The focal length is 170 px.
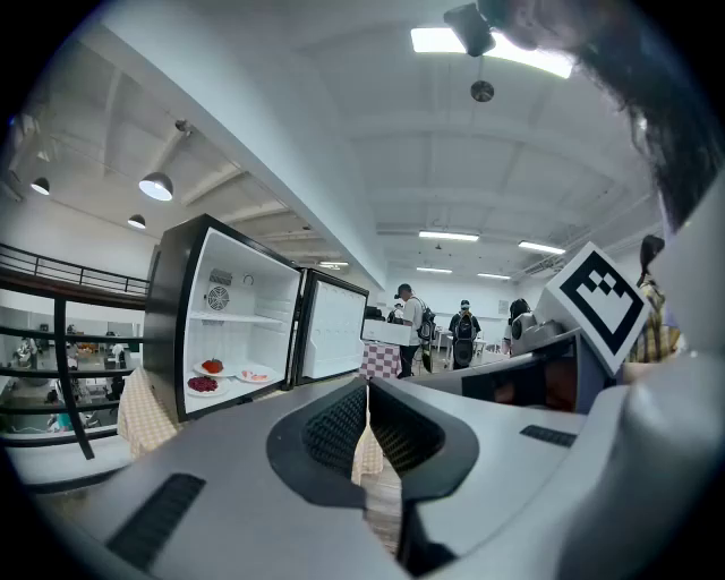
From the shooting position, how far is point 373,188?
318.3cm

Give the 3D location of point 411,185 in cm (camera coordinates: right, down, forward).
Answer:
(91.3, -206.8, 295.6)

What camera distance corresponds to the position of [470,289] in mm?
5481

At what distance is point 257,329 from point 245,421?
2.342ft

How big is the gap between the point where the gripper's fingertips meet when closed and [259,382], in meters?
0.574

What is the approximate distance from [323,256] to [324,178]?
3.553m

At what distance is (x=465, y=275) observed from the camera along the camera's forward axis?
554.7 centimetres

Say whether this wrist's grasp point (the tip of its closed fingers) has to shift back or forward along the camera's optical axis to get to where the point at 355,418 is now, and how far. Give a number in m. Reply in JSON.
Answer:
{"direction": "back", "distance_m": 0.021}

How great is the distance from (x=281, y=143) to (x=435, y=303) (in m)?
5.694

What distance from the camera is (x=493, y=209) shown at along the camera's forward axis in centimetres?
301.1

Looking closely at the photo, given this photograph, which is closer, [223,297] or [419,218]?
[223,297]

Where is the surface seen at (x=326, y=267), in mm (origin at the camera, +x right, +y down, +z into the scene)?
(-1270, -797, 5650)

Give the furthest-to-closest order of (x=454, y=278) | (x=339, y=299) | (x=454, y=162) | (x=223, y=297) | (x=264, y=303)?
(x=454, y=278)
(x=454, y=162)
(x=339, y=299)
(x=264, y=303)
(x=223, y=297)

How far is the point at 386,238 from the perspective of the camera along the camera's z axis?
478.1cm

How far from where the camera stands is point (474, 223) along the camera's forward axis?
141.97 inches

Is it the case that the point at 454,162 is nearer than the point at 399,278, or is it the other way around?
the point at 454,162

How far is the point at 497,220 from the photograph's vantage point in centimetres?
328.2

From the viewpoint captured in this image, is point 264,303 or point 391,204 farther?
point 391,204

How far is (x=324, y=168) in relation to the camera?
1.940 metres

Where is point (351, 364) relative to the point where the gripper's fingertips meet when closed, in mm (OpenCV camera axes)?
(-71, 304, 693)

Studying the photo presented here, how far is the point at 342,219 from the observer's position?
103.66 inches

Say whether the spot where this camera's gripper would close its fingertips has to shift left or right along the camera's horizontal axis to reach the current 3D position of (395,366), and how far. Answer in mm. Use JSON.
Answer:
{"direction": "right", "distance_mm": 340}

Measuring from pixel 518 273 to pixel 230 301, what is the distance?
24.588ft

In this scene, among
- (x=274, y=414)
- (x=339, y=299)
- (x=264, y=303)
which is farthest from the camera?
(x=339, y=299)

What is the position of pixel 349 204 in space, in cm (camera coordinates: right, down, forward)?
(-26.3, -151.3, 277.9)

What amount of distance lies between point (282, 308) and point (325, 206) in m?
1.933

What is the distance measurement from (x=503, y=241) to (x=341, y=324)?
5.277 meters
